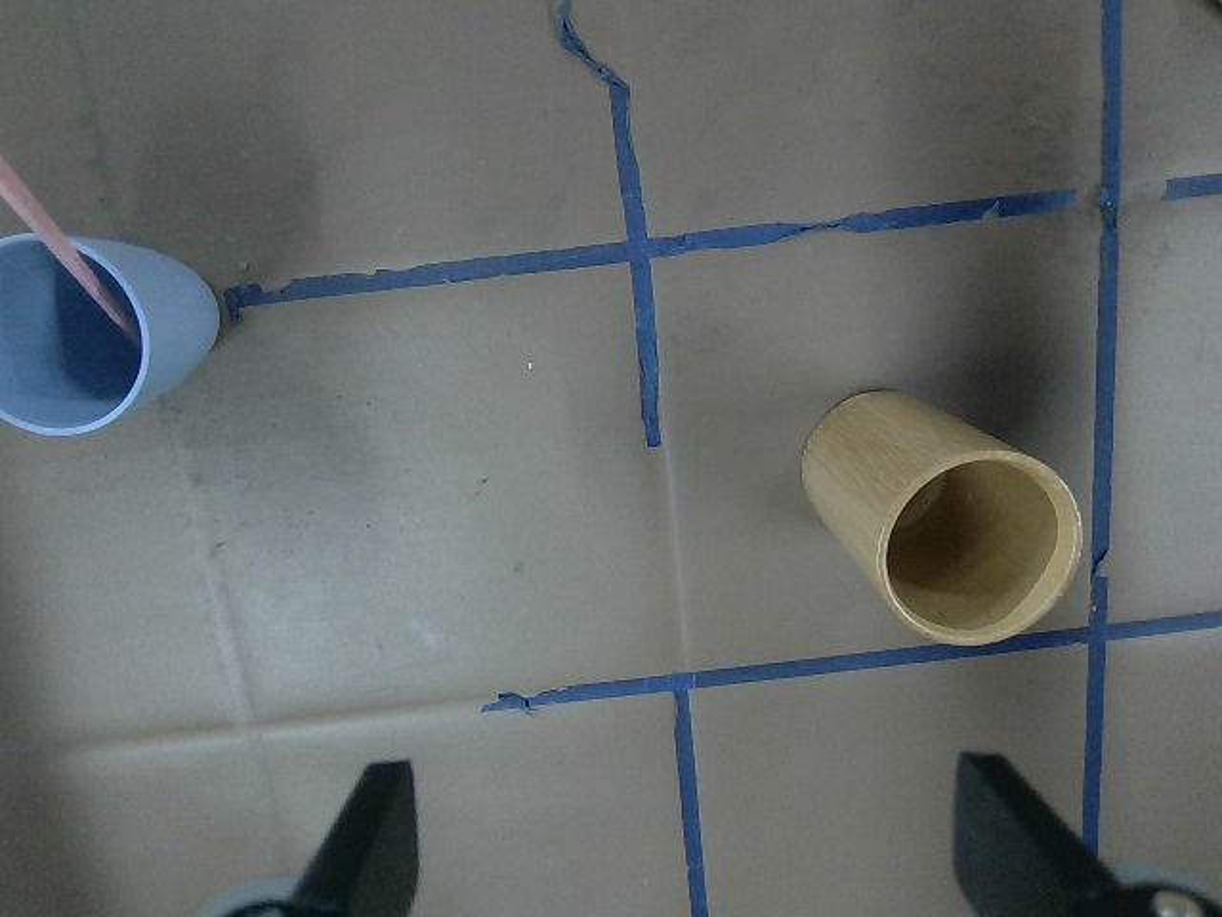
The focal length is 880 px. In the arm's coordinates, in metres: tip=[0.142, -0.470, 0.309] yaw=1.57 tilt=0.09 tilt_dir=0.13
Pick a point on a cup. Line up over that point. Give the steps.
Cup: at (961, 526)
Spot straight below the gripper: (632, 461)
Error right in the picture: about 0.160 m
Error up in the picture: about -0.027 m
Picture right, in the arm's axes = (cos(yaw), sin(yaw)) = (cos(1.57), sin(1.57)) = (0.001, 1.000)
Picture up, in the arm's axes = (-sin(yaw), cos(yaw)) = (-1.000, 0.001)
Move = error right * picture right + error up * picture up = 0.160 * (0.001, 1.000) + (-0.027) * (-1.000, 0.001) = (0.027, 0.160) m
Goal = tip + move = (0.142, -0.470) + (0.027, 0.160) = (0.169, -0.310) m
Length of the move = sqrt(0.027^2 + 0.160^2) = 0.162 m
Lined up already (within 0.02 m)? 0.162 >= 0.02, so no
